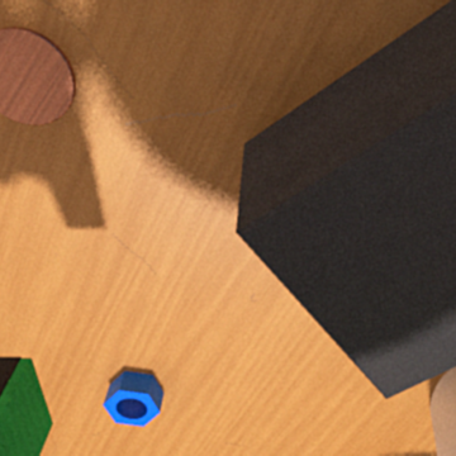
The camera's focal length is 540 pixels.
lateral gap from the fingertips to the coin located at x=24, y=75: left by 6 centimeters
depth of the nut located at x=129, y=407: 18 centimeters
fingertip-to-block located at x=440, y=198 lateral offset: right by 3 centimeters
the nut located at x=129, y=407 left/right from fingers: left by 5 centimeters
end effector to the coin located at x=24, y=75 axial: 5 centimeters
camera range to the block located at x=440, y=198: 10 centimeters
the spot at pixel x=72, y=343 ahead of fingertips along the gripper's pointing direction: 5 centimeters
